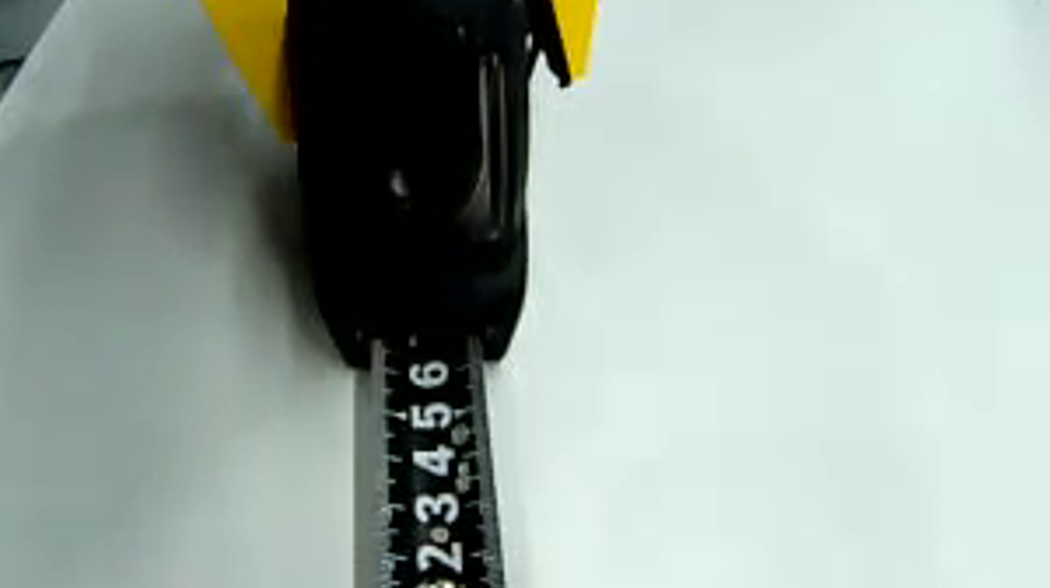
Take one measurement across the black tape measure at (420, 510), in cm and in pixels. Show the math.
Real size: about 2.2 cm
Endpoints: (378, 511), (493, 510)
Apparent size = sqrt((493 - 378)^2 + (511 - 510)^2) = 115 px
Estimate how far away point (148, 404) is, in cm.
15.8
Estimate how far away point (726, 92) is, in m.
0.223
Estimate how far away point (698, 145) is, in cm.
20.8
